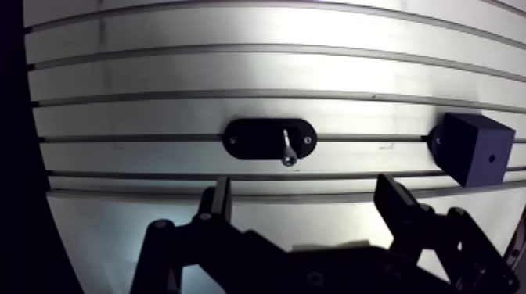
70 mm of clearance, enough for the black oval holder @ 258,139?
Yes.
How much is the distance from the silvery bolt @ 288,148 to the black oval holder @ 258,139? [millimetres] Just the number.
40
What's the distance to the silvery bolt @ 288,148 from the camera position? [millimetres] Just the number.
297
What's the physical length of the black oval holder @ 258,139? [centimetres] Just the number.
10.4
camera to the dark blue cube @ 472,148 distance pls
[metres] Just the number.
0.276
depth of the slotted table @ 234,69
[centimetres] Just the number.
31.2
